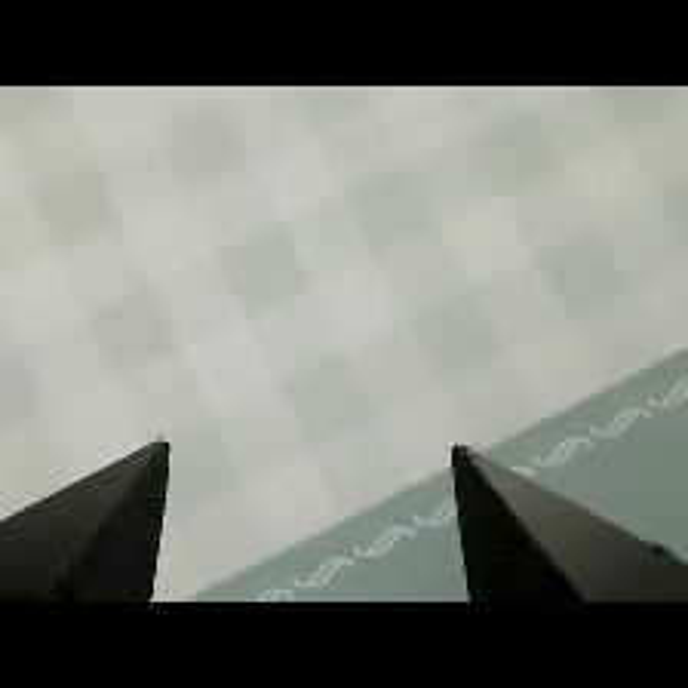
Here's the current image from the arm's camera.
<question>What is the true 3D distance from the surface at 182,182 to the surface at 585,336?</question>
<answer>About 23.7 centimetres, straight-line.</answer>
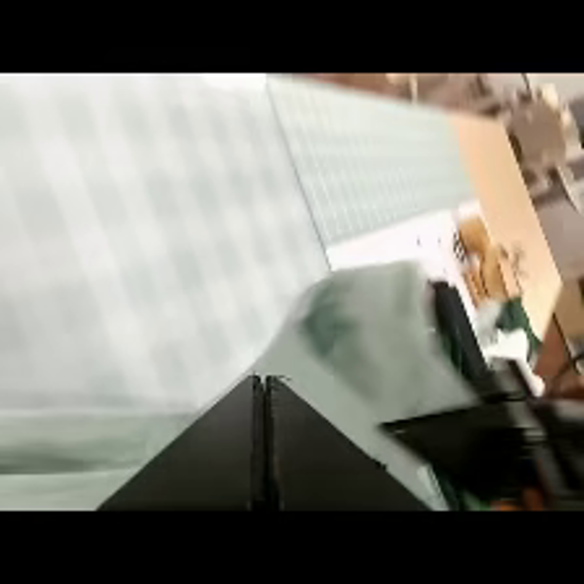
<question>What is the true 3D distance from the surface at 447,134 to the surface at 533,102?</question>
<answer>About 192.0 centimetres, straight-line.</answer>
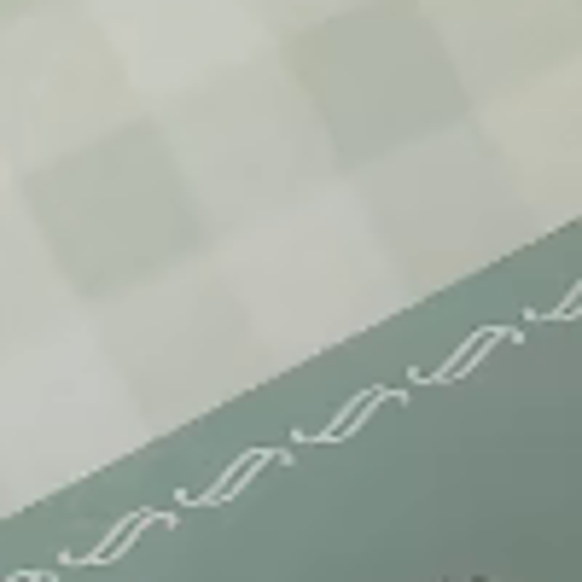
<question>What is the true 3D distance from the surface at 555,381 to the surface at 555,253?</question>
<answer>About 3.5 centimetres, straight-line.</answer>
